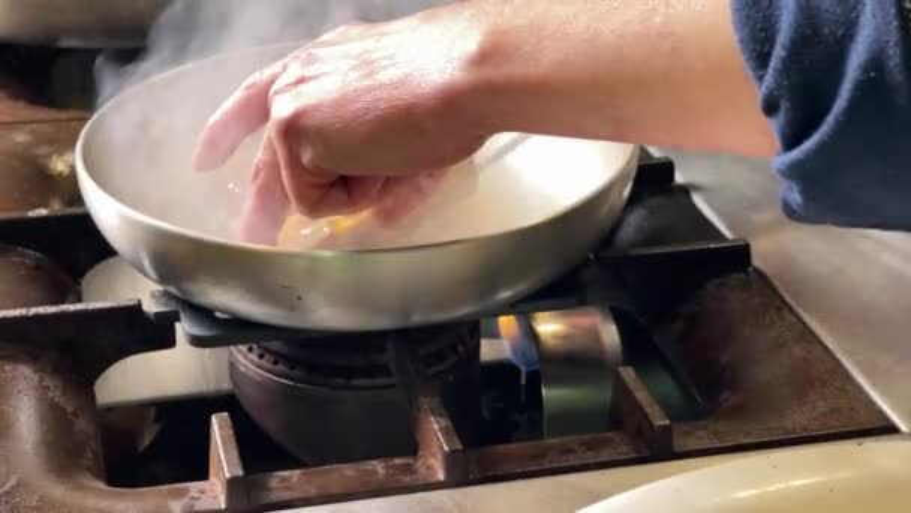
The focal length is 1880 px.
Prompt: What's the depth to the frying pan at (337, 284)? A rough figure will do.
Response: It's roughly 89cm from the lens.

